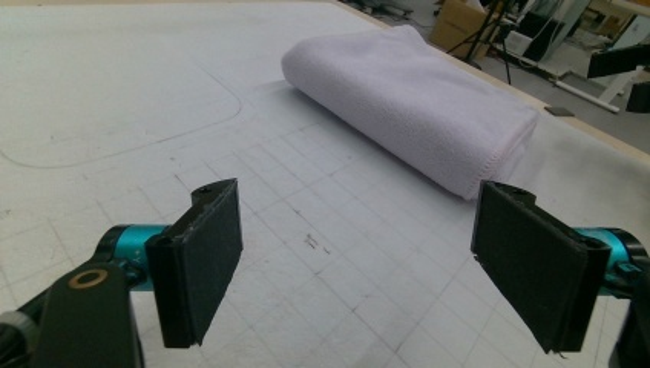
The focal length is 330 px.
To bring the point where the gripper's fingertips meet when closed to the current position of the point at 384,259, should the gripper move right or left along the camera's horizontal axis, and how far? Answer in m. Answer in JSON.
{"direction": "right", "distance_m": 0.022}

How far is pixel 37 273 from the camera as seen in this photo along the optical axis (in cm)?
13.1

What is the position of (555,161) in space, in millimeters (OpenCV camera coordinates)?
(219, -21, 314)

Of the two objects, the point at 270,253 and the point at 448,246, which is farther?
the point at 448,246

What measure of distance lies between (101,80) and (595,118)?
120.37 inches

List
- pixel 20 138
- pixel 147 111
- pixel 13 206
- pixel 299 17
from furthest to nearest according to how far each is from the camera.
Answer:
pixel 299 17
pixel 147 111
pixel 20 138
pixel 13 206

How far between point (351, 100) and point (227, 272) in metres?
0.18

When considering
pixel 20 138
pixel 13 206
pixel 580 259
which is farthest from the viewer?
pixel 20 138

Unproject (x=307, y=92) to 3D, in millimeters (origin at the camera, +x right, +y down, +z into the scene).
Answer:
(-15, -74, 269)

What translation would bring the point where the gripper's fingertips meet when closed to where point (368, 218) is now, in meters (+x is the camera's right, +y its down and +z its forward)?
(0.016, 0.013, 0.085)

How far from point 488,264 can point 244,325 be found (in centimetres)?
9.6

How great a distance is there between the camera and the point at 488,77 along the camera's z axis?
499 mm

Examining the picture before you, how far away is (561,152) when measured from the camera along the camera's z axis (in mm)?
332

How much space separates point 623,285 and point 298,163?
0.18 metres

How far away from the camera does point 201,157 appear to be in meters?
0.20

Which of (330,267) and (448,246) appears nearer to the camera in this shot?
(330,267)

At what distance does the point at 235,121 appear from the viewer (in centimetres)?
23.9

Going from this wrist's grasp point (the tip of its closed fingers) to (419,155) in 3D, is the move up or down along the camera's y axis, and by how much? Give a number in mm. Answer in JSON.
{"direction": "up", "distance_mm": 27}

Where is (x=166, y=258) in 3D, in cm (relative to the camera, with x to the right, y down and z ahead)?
(-3.1, 1.4, 6.4)

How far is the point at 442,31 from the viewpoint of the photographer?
273.6cm

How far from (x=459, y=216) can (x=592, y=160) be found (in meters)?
0.22

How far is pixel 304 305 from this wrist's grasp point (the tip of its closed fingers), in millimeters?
61

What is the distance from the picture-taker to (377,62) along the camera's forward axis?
283 millimetres

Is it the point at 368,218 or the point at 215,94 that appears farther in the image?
the point at 215,94

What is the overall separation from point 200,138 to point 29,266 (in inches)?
4.34

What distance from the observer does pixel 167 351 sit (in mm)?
122

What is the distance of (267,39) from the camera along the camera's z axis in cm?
36.9
